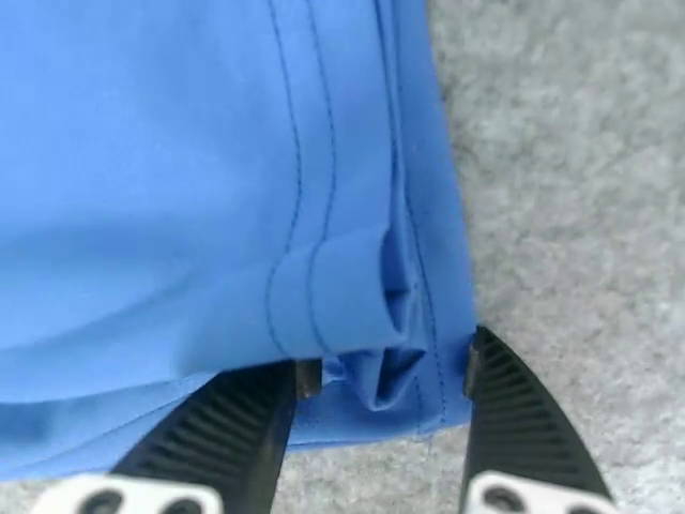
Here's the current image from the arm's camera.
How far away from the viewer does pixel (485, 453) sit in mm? 84 mm
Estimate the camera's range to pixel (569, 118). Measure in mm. 90 mm
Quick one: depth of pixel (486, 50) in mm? 86 mm
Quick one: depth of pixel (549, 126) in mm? 91 mm
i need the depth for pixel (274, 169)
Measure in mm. 101 mm
